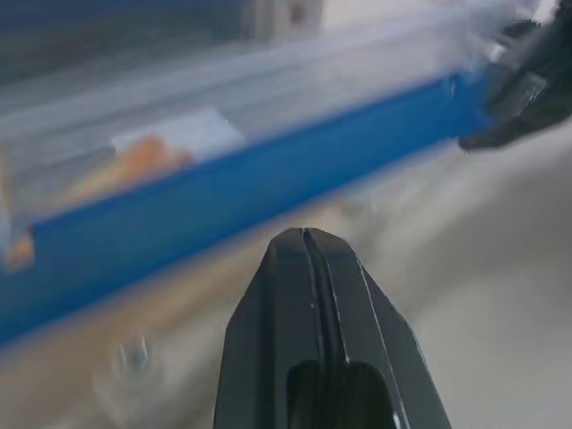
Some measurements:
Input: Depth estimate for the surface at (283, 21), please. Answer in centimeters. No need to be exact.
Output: I'd say 26 centimeters.
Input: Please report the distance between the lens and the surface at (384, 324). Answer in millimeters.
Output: 64 millimeters or so.
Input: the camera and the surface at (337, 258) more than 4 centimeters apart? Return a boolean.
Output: True
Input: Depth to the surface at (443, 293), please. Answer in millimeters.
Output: It's about 157 millimeters away.
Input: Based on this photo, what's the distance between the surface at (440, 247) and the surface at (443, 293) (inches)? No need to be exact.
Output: Straight line: 1 inch.
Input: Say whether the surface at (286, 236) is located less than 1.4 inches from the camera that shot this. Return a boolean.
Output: False
